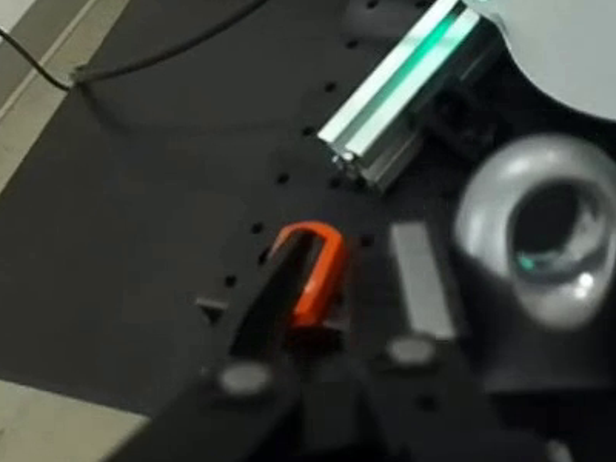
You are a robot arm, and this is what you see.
**Question:** Camera distance of the point at x=472, y=451?
**Answer:** 10.3 centimetres.

**Question:** What is the distance between the camera and the point at x=492, y=73?
**Answer:** 45.0 centimetres.

**Question:** I'd like to know which is nearer the camera: the point at x=257, y=241 or the point at x=110, y=107.
**Answer:** The point at x=257, y=241.

**Question:** Measured from the camera, is the point at x=435, y=456 farther than the point at x=518, y=345?
**Answer:** No.

**Question:** Next, the distance between the point at x=248, y=451 and the point at x=492, y=73.
**Answer:** 36.1 centimetres.

**Question:** Quick one: depth of the point at x=248, y=451?
**Answer:** 10.9 centimetres.

